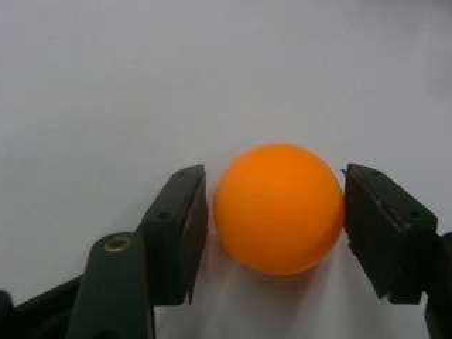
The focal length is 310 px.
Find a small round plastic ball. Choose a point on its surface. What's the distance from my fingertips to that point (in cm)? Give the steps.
Where the fingertips would meet: at (272, 190), depth ≈ 11.4 cm
Small round plastic ball: at (276, 209), depth ≈ 7.5 cm
Ahead = object depth − fingertip depth = 7.5 − 11.4 = -3.9 cm
Right of the fingertips ≈ -0.2 cm
Down from the fingertips ≈ 0.2 cm
Straight-line distance = √(ahead² + right² + down²) = √((-3.9)² + (-0.2)² + 0.2²) = 3.9 cm
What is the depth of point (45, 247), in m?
0.101
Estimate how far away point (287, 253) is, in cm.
8.0
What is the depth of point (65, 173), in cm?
11.6
